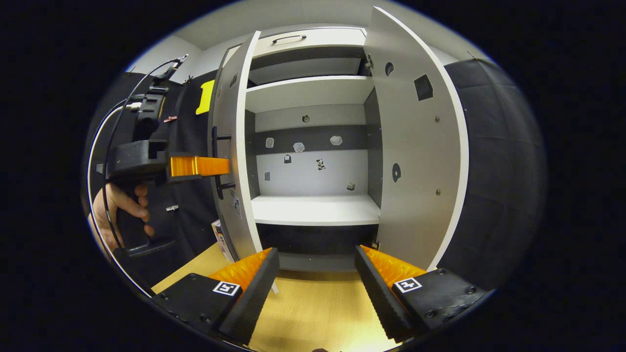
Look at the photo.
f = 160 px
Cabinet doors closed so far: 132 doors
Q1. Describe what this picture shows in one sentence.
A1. A fisheye view shows a pale cabinet with its two doors open and mostly bare shelves, with black and orange gripper fingers in front and a hand holding another gripper on the left.

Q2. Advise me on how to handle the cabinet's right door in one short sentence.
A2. Push it gently by its outer edge to swing it closed, keeping fingers clear of the hinge side.

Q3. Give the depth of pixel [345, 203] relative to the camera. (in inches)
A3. around 22.7 inches

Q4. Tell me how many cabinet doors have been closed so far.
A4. 132 doors

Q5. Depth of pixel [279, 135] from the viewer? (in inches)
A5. around 27.2 inches

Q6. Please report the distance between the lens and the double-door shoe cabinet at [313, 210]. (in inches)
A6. around 20.3 inches

